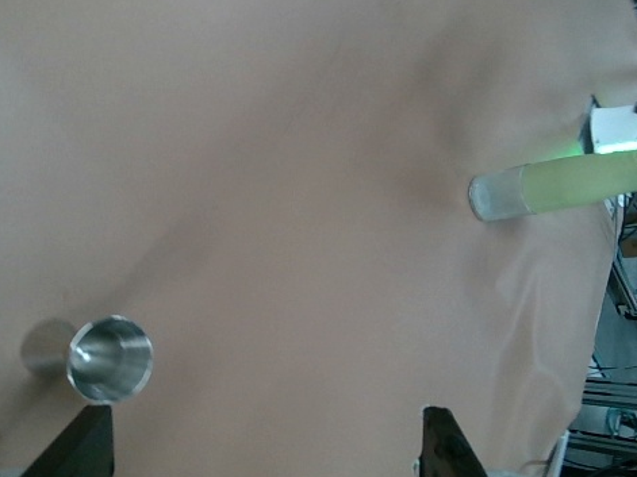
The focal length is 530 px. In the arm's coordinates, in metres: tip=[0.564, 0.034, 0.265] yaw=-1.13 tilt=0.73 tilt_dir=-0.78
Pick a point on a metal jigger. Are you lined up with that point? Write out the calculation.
Metal jigger: pixel (104, 360)
Spot straight below the gripper: (87, 363)
Gap right in the image ≈ 0.008 m
Gap up in the image ≈ 0.002 m
Image right, in the arm's axes = (cos(yaw), sin(yaw)) = (cos(-1.13), sin(-1.13)) = (0.427, -0.904)
Image up, in the arm's axes = (-sin(yaw), cos(yaw)) = (0.904, 0.427)
Move = gap right × image right + gap up × image up = 0.008 × (0.427, -0.904) + 0.002 × (0.904, 0.427) = (0.005, -0.006) m
Goal = tip + move = (0.564, 0.034) + (0.005, -0.006) = (0.569, 0.028) m
Length of the move = √(0.005² + (-0.006)²) = 0.008 m
Lined up (within 0.02 m)? 0.008 < 0.02, so yes
